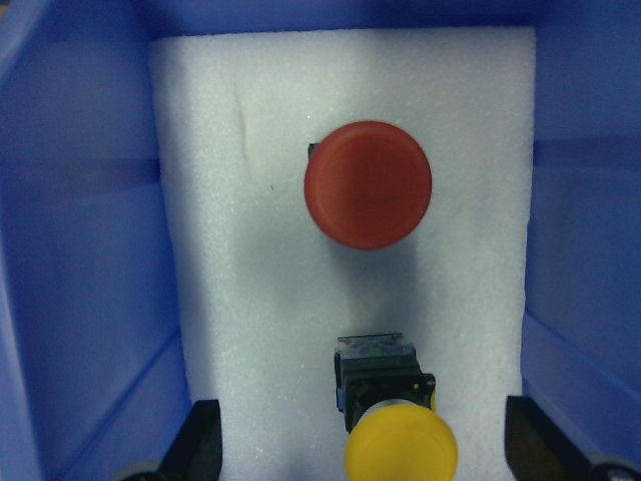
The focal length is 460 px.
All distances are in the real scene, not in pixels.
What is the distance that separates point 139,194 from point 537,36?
0.185 metres

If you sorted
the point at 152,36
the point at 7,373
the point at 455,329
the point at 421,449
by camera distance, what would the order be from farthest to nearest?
1. the point at 455,329
2. the point at 152,36
3. the point at 421,449
4. the point at 7,373

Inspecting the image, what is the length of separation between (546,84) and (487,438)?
0.568 feet

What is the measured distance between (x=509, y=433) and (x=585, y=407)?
5.5 centimetres

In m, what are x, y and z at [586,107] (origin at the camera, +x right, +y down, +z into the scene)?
(0.099, -0.051, 0.174)

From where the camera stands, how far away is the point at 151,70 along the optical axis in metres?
0.205

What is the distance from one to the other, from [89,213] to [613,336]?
0.183 meters

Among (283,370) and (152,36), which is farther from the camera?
(283,370)

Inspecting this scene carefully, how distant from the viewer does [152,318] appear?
0.656ft

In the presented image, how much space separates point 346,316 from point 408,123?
0.310 ft

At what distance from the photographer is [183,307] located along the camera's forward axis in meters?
0.222

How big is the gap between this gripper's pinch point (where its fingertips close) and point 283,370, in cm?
7.5

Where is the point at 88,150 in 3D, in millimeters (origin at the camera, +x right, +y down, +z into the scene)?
(-79, -31, 155)

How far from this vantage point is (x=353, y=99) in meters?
0.207

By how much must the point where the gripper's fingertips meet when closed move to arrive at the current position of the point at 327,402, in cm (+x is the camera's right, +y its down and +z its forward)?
(-1.1, 2.2, 7.2)

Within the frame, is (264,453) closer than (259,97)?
No

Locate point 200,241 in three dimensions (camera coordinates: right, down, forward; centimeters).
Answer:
(-5.7, -0.1, 21.6)

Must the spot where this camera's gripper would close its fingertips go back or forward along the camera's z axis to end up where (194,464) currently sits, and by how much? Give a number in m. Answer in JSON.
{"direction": "back", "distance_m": 0.043}

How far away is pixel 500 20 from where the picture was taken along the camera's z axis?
201 millimetres

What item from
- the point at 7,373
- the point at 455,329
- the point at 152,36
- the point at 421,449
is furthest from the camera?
the point at 455,329

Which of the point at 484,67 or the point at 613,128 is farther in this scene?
the point at 484,67

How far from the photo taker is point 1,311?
0.384 feet

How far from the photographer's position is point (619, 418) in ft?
0.513

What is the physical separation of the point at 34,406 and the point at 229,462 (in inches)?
5.25

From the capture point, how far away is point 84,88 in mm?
153

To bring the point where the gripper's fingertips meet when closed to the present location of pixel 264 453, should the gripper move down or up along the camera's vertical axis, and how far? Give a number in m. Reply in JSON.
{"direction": "down", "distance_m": 0.049}

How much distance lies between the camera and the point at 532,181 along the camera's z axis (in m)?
0.214
